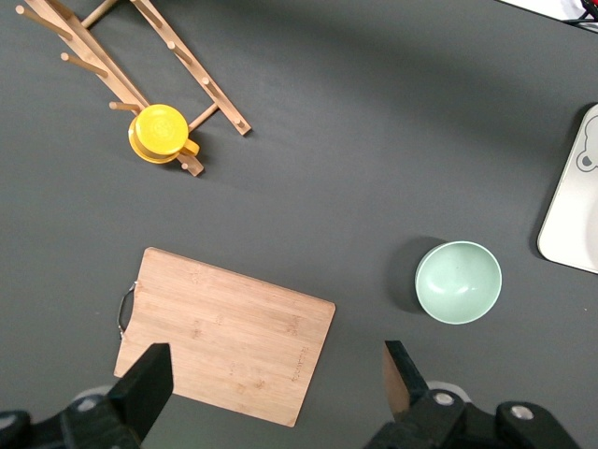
### Find the distance between the point at (76, 86) and the point at (144, 174). Use millimetres.
172

### How far does the point at (144, 174) lie from the point of view of this shot? Use millimetres.
591

### Compute the depth of the point at (351, 288) in camera coordinates. Use millimetres.
621

### Checking: how far is the point at (126, 269) from my camera right now? Use millimetres.
613

### Judging by depth only, is the point at (494, 43) nearer to the viewer than the point at (555, 402)? Write 1 for yes and 0 for no.
1

### What's the depth of the point at (76, 86) in this frame? Use millimetres.
571

### how far away is the point at (447, 112) from the camera in this shot
Use millimetres.
581

